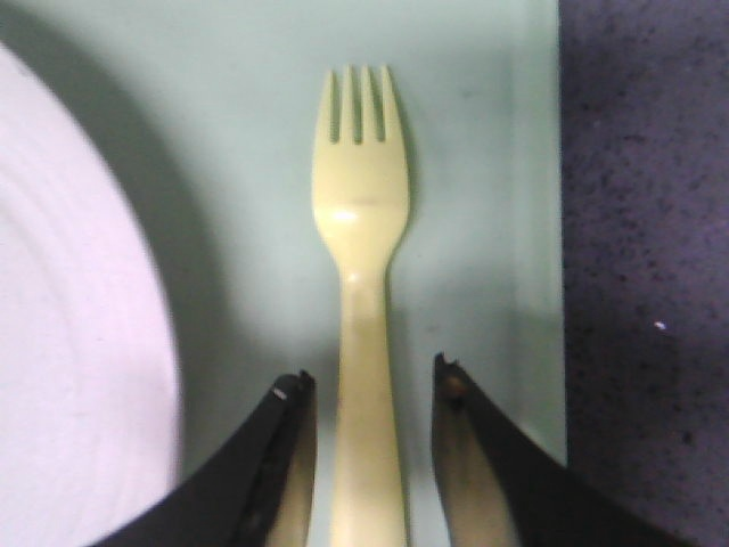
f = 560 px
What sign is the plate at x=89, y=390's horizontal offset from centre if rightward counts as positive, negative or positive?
Negative.
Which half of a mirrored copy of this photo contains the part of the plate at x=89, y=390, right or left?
Right.
